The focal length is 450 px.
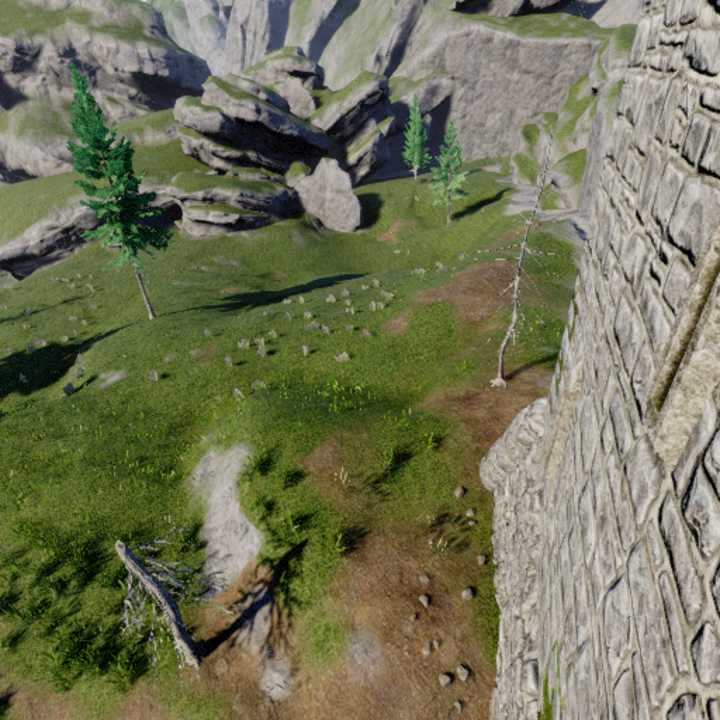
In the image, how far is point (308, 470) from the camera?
14149mm

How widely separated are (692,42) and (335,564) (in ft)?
37.6

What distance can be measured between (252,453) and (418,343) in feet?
38.7

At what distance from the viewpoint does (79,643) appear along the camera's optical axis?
11399mm

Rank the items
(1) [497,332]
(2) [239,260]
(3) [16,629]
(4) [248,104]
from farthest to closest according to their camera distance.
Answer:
(4) [248,104], (2) [239,260], (1) [497,332], (3) [16,629]

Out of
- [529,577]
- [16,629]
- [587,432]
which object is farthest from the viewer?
[16,629]

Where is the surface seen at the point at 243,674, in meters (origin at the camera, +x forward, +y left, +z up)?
(10.22, 2.82, -7.62)

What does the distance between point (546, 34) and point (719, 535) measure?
262ft

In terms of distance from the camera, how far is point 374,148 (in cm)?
6560

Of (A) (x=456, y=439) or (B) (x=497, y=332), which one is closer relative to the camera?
(A) (x=456, y=439)

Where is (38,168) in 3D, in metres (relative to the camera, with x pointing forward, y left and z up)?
(62.15, 45.39, 26.90)

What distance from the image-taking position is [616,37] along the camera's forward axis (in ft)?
175

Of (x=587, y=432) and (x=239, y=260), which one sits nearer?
(x=587, y=432)

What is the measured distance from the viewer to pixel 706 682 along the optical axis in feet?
8.81

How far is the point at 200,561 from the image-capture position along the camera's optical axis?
1334cm

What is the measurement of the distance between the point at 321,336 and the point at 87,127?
18691 mm

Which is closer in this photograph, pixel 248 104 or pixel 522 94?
pixel 248 104

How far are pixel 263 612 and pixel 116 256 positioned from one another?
4954 cm

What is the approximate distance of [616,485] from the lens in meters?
4.91

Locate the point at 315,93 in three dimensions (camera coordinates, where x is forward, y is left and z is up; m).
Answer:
(67.06, 6.63, 38.01)

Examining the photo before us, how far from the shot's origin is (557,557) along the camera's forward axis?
7273 millimetres

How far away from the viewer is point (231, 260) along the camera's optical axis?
158ft

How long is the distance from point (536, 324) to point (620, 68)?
147ft
